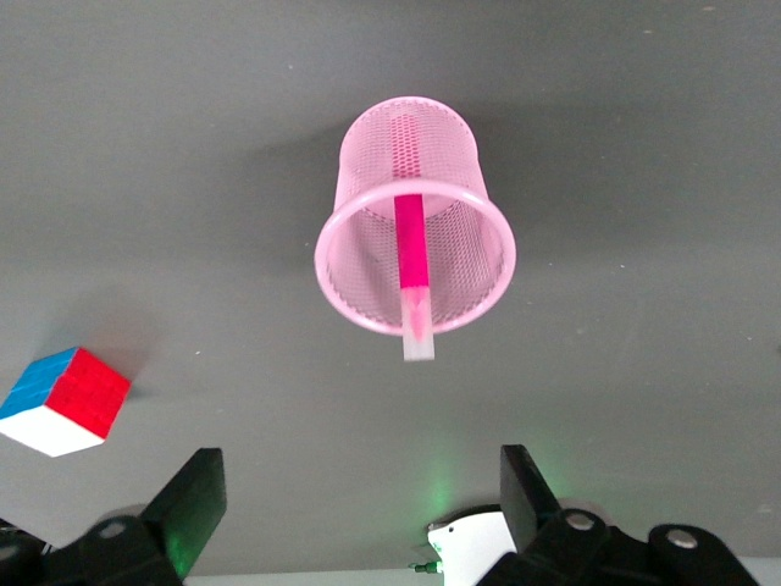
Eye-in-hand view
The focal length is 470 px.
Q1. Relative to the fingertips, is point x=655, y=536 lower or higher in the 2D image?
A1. lower

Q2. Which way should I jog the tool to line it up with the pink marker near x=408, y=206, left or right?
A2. right

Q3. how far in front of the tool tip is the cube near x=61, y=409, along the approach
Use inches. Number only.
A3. 7.8

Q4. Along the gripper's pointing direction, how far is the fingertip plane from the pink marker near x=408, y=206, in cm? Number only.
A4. 7.6

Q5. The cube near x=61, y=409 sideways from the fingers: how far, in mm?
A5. 250 left

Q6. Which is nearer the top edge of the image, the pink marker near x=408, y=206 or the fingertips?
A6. the pink marker near x=408, y=206

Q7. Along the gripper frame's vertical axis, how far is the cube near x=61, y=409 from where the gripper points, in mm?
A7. 42 down

